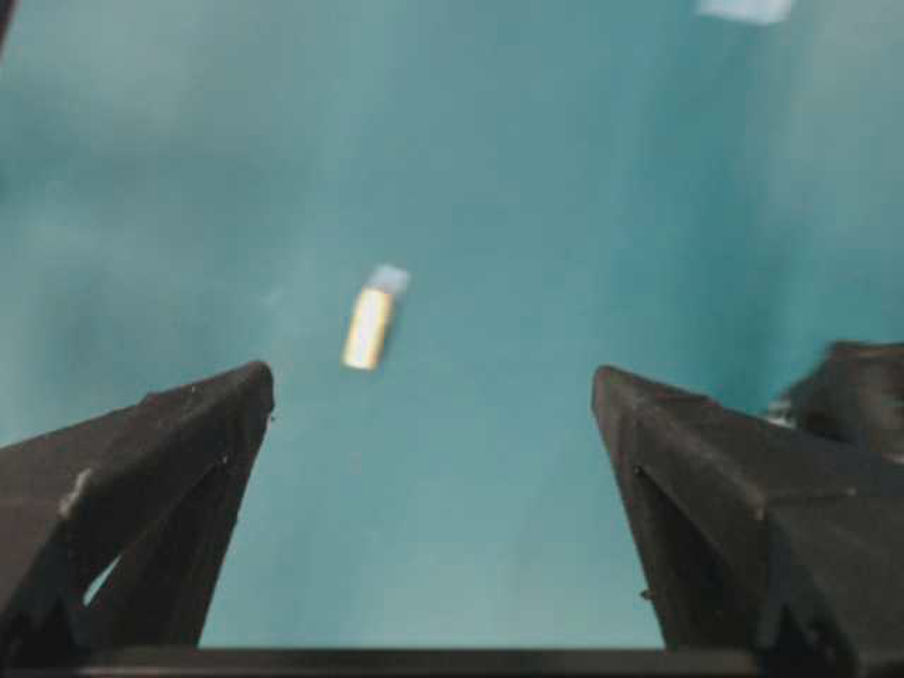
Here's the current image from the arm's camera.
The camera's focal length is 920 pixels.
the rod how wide 12 millimeters
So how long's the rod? 36 millimeters
